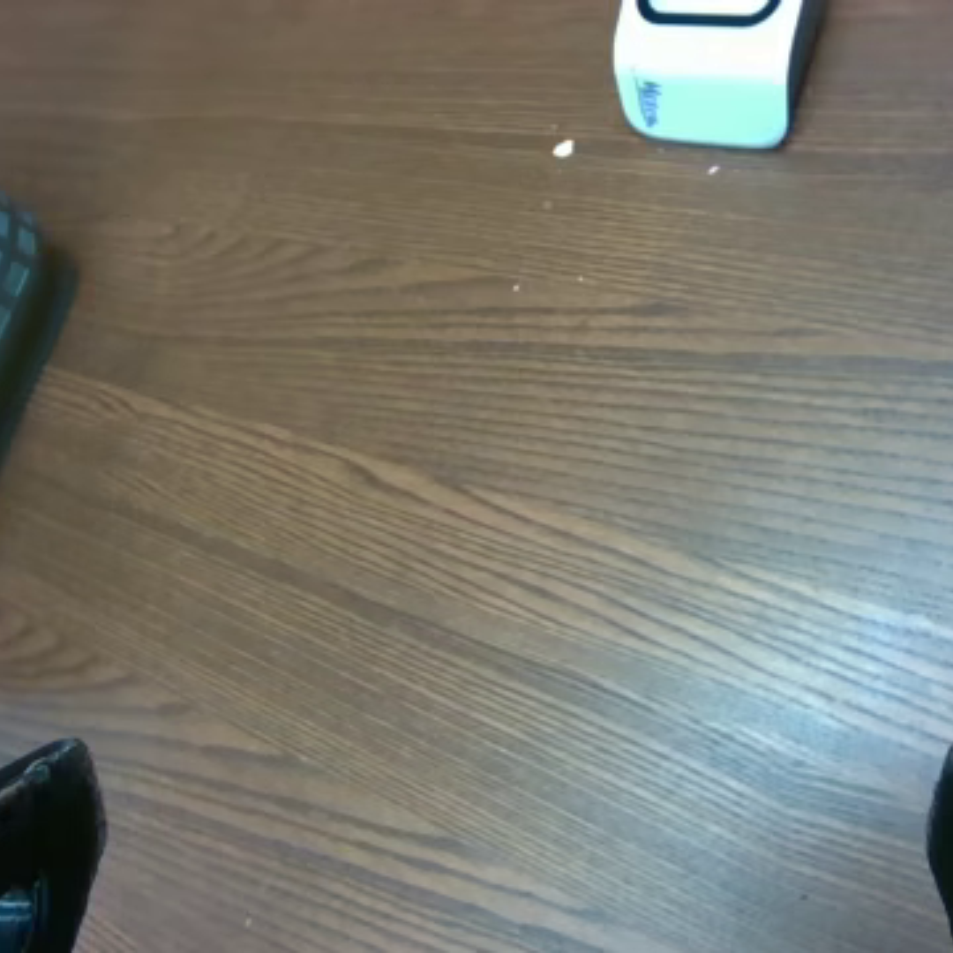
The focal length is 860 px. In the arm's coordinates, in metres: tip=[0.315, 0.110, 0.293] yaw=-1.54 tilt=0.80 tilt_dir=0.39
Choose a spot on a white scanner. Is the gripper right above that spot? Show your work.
White scanner: pixel (710, 54)
Spot straight below the gripper: (758, 756)
Error right in the image ≈ 0.009 m (measured in the arm's xy plane; from this camera angle, the point appears left of the landing spot)
Error up in the image ≈ 0.318 m
Image right, in the arm's axes = (cos(yaw), sin(yaw)) = (cos(-1.54), sin(-1.54)) = (0.031, -1.000)
Image up, in the arm's axes = (-sin(yaw), cos(yaw)) = (1.000, 0.031)
Move = error right · image right + error up · image up = 0.009 · (0.031, -1.000) + 0.318 · (1.000, 0.031) = (0.318, 0.001) m
Goal = tip + move = (0.315, 0.110) + (0.318, 0.001) = (0.633, 0.111) m
Length of the move = √(0.318² + 0.001²) = 0.318 m
Lined up (within 0.02 m)? 0.318 ≥ 0.02, so no
